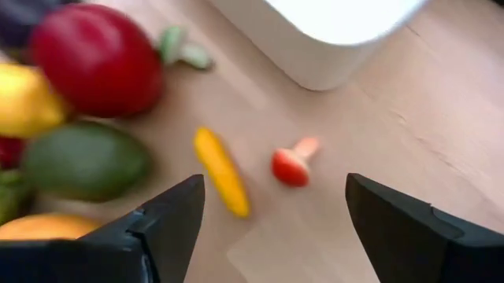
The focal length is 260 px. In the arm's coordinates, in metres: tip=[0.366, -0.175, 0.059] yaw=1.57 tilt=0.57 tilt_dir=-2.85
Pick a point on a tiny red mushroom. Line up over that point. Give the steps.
Tiny red mushroom: at (293, 166)
Going straight down, the gripper lands at: (285, 187)
Offset right in the picture ≈ 0.006 m
Offset up in the picture ≈ 0.012 m
Picture right, in the arm's axes = (cos(yaw), sin(yaw)) = (cos(1.57), sin(1.57)) = (0.001, 1.000)
Picture up, in the arm's axes = (-sin(yaw), cos(yaw)) = (-1.000, 0.001)
Move = offset right × picture right + offset up × picture up = 0.006 × (0.001, 1.000) + 0.012 × (-1.000, 0.001) = (-0.012, 0.006) m
Goal = tip + move = (0.366, -0.175) + (-0.012, 0.006) = (0.354, -0.169) m
Distance to move = √((-0.012)² + 0.006²) = 0.013 m
Lined up before the move (within 0.02 m)? 0.013 < 0.02, so yes
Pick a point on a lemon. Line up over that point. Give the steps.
Lemon: at (24, 103)
Going straight down, the gripper lands at: (285, 187)
Offset right in the picture ≈ -0.163 m
Offset up in the picture ≈ 0.053 m
Picture right, in the arm's axes = (cos(yaw), sin(yaw)) = (cos(1.57), sin(1.57)) = (0.001, 1.000)
Picture up, in the arm's axes = (-sin(yaw), cos(yaw)) = (-1.000, 0.001)
Move = offset right × picture right + offset up × picture up = -0.163 × (0.001, 1.000) + 0.053 × (-1.000, 0.001) = (-0.053, -0.163) m
Goal = tip + move = (0.366, -0.175) + (-0.053, -0.163) = (0.313, -0.338) m
Distance to move = √((-0.053)² + (-0.163)²) = 0.171 m
Lined up before the move (within 0.02 m)? 0.171 ≥ 0.02, so no
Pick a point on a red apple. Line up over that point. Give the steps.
Red apple: at (98, 58)
Going straight down, the gripper lands at: (285, 187)
Offset right in the picture ≈ -0.099 m
Offset up in the picture ≈ 0.070 m
Picture right, in the arm's axes = (cos(yaw), sin(yaw)) = (cos(1.57), sin(1.57)) = (0.001, 1.000)
Picture up, in the arm's axes = (-sin(yaw), cos(yaw)) = (-1.000, 0.001)
Move = offset right × picture right + offset up × picture up = -0.099 × (0.001, 1.000) + 0.070 × (-1.000, 0.001) = (-0.070, -0.099) m
Goal = tip + move = (0.366, -0.175) + (-0.070, -0.099) = (0.296, -0.274) m
Distance to move = √((-0.070)² + (-0.099)²) = 0.121 m
Lined up before the move (within 0.02 m)? 0.121 ≥ 0.02, so no
